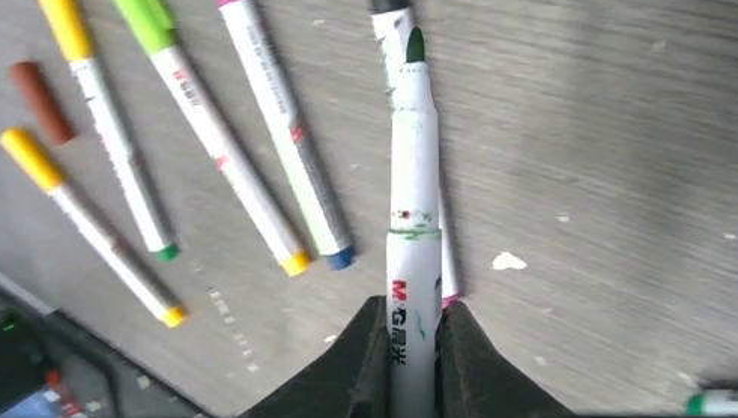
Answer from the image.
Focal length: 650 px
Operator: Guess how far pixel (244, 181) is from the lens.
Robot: Around 10.2 inches
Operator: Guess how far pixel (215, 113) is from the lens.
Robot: Around 10.2 inches
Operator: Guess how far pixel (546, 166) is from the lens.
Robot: Around 7.1 inches
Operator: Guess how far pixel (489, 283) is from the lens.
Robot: Around 8.4 inches
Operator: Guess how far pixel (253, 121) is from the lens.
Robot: Around 9.9 inches
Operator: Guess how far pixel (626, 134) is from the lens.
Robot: Around 6.4 inches
